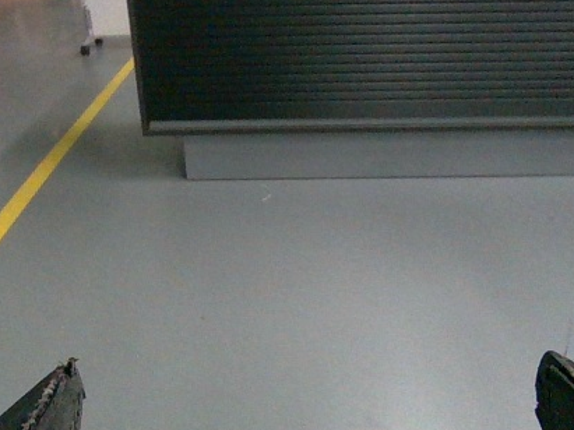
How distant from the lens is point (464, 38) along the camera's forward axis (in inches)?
53.88

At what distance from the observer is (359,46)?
1364 millimetres

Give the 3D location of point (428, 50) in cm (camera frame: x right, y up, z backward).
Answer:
(33.2, 38.8, -137.6)

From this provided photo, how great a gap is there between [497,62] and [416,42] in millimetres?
205

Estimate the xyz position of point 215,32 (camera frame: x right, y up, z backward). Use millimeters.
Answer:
(-169, 429, -1342)

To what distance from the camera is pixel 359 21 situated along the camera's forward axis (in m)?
1.34

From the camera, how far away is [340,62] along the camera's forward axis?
4.519ft

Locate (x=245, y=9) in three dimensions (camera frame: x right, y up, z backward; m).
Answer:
(-0.098, 0.474, -1.319)

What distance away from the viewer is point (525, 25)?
136.3 centimetres

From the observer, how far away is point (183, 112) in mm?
1420

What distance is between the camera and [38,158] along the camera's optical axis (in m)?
1.73

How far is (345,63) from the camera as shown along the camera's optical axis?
137.9 cm

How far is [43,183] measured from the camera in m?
1.57

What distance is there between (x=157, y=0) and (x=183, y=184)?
0.48 meters
